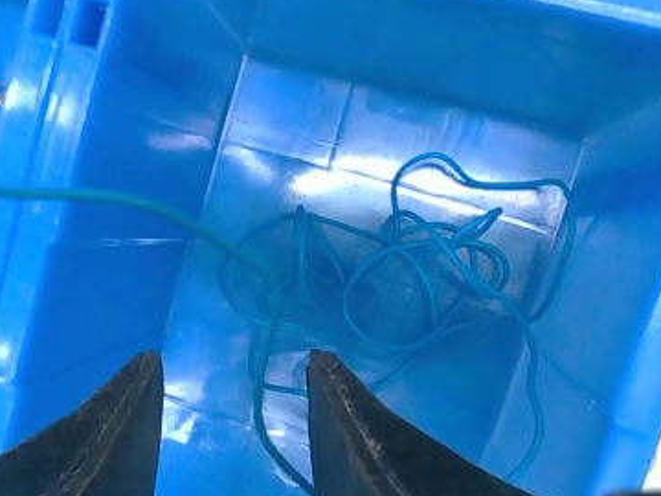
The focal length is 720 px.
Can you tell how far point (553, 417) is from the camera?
196 mm

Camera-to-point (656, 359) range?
153 mm

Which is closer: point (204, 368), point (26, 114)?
point (26, 114)

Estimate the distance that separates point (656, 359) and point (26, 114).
149 mm

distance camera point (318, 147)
268 mm

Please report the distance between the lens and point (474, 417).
265 mm

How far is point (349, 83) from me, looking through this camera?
265 mm

